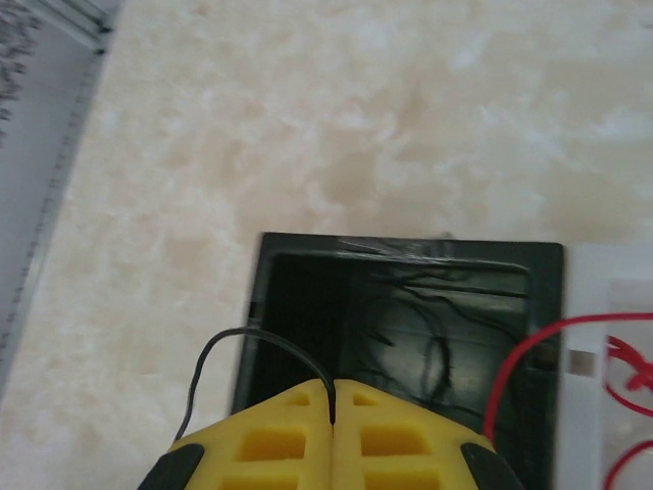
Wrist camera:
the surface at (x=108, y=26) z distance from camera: 51 centimeters
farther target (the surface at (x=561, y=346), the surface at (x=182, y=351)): The surface at (x=182, y=351)
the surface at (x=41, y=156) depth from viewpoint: 51 centimeters
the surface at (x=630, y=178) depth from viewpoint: 18 centimeters
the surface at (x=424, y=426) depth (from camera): 7 centimeters
